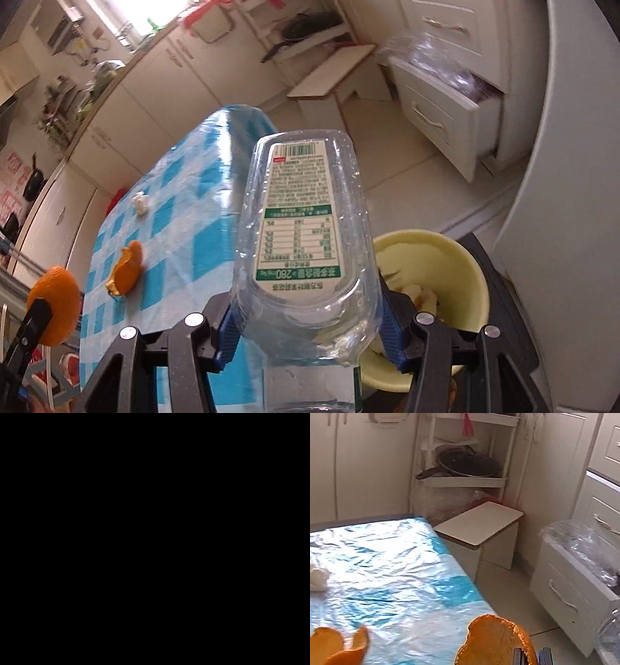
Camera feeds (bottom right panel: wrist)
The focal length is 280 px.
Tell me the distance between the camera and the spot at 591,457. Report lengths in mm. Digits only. 736
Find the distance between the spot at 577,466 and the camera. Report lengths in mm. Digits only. 793
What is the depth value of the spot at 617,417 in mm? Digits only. 628
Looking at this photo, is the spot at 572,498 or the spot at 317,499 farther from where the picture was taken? spot at 317,499
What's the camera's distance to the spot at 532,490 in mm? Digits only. 1026
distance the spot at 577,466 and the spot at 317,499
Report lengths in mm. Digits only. 1082
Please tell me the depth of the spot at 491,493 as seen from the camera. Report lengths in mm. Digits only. 1209
